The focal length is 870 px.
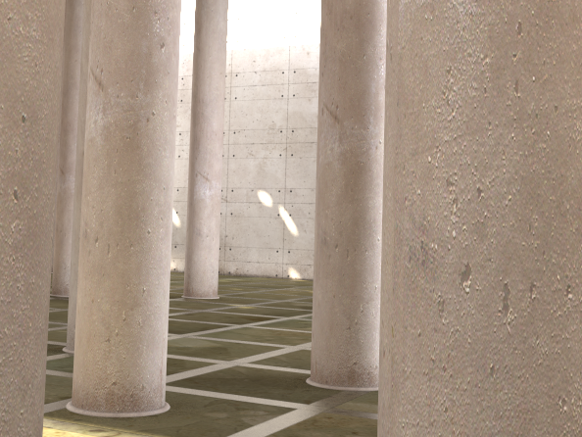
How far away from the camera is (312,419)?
7397mm

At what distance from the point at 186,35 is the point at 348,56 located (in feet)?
80.3

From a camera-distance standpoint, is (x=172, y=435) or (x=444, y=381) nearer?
(x=444, y=381)

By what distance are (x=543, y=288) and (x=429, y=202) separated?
1.40ft

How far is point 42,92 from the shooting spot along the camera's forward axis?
2.97 metres

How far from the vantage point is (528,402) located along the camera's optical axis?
8.68ft

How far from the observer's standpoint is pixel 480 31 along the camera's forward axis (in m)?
2.70

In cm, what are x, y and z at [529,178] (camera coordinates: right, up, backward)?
(72, 12, -266)

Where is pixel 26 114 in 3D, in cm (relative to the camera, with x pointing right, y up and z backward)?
(-90, 35, -289)

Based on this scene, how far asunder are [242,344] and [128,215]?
5.28m

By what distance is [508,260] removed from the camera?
2661 millimetres

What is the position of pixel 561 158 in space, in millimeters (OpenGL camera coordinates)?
(821, 185, -2674)

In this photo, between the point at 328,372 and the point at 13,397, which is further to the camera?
the point at 328,372

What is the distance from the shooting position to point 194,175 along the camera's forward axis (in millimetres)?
20194

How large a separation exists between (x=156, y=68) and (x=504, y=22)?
198 inches

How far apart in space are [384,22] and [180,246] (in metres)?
23.9

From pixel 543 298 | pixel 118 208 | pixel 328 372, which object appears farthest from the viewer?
pixel 328 372

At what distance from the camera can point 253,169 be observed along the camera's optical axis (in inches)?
1223

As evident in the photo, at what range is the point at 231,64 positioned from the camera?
3158 centimetres

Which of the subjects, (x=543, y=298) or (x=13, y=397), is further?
(x=13, y=397)

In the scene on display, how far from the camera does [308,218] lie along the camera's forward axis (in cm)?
3012

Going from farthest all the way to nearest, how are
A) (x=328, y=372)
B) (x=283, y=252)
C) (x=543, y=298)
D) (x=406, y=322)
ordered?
(x=283, y=252)
(x=328, y=372)
(x=406, y=322)
(x=543, y=298)

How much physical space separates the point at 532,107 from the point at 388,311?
82 centimetres
